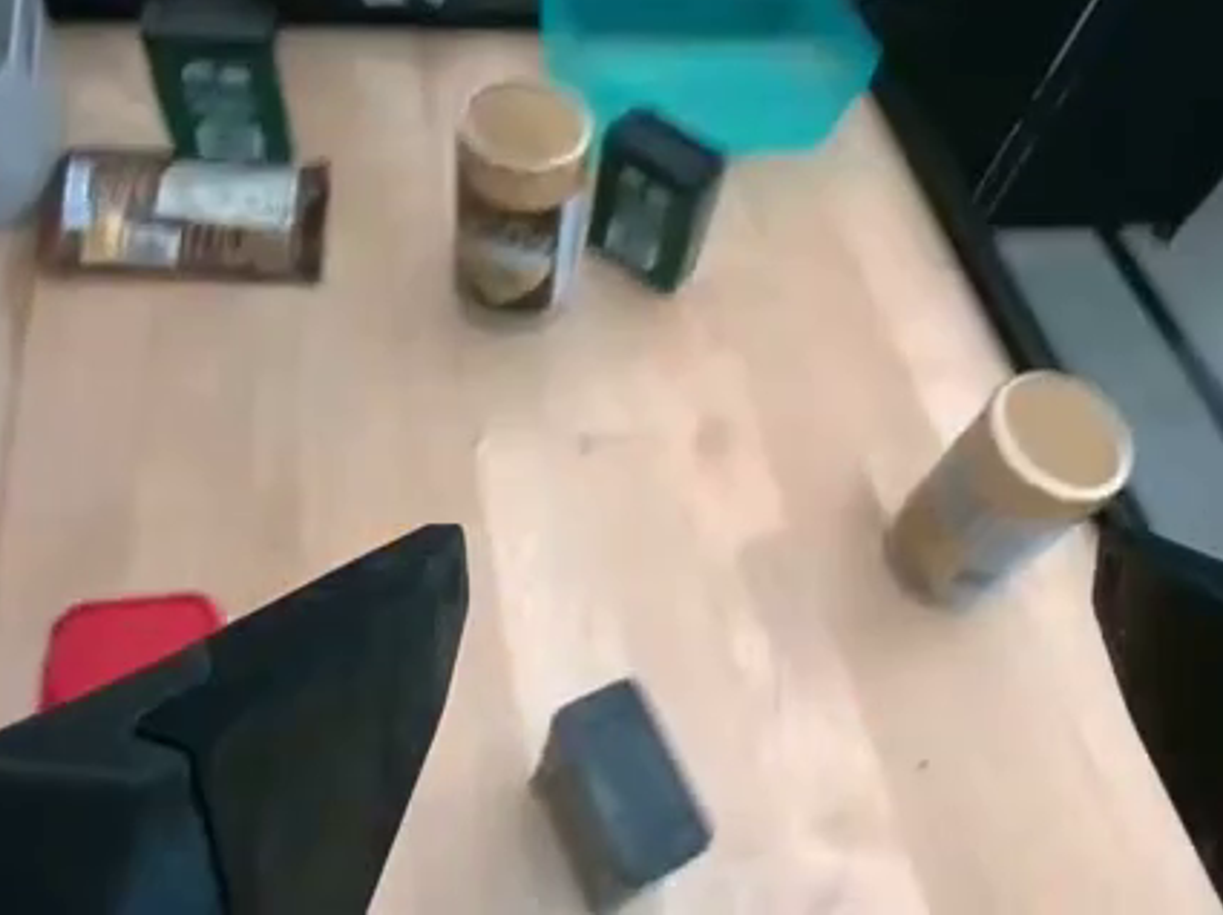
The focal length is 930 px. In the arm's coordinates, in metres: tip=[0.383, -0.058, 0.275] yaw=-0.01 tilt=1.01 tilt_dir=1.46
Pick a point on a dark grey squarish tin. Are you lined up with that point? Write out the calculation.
Dark grey squarish tin: pixel (623, 786)
Spot straight below the gripper: (622, 877)
Offset right in the picture ≈ 0.000 m
Offset up in the picture ≈ 0.025 m
Picture right, in the arm's axes = (cos(yaw), sin(yaw)) = (cos(-0.01), sin(-0.01)) = (1.000, -0.010)
Picture up, in the arm's axes = (-sin(yaw), cos(yaw)) = (0.010, 1.000)
Move = offset right × picture right + offset up × picture up = 0.000 × (1.000, -0.010) + 0.025 × (0.010, 1.000) = (0.000, 0.025) m
Goal = tip + move = (0.383, -0.058) + (0.000, 0.025) = (0.383, -0.033) m
Length of the move = √(0.000² + 0.025²) = 0.025 m
Lined up (within 0.02 m)? 0.025 ≥ 0.02, so no
